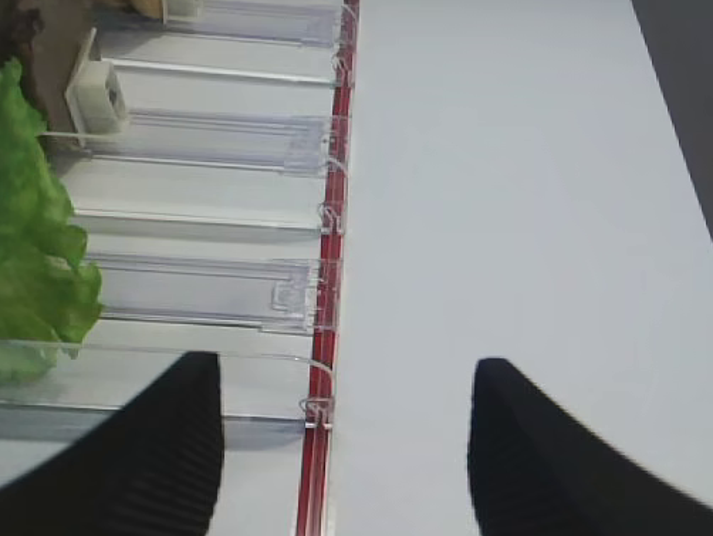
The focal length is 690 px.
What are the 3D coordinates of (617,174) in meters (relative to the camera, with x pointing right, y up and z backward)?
(0.151, 0.054, -0.402)

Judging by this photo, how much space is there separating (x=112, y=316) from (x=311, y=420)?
10.7 cm

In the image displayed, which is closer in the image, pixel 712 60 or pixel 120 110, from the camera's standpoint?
pixel 120 110

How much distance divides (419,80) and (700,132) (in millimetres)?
457

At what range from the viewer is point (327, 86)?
431 mm

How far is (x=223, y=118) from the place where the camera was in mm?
408

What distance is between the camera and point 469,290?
34.9 centimetres

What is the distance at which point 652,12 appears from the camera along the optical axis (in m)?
0.641

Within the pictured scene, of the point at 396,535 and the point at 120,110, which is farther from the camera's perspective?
the point at 120,110

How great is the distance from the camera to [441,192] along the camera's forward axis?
0.385 m

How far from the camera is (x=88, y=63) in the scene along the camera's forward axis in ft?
1.172

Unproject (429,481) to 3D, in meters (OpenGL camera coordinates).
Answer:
(0.030, -0.089, -0.293)

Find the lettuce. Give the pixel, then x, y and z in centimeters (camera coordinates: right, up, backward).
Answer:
(10,248), at (-13.2, 0.8, -26.7)

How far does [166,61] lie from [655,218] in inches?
12.05

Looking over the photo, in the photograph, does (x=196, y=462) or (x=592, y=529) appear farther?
(x=196, y=462)

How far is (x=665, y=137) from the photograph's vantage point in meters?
0.423

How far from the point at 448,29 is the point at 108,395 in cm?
32.4

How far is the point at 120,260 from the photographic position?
0.346 m
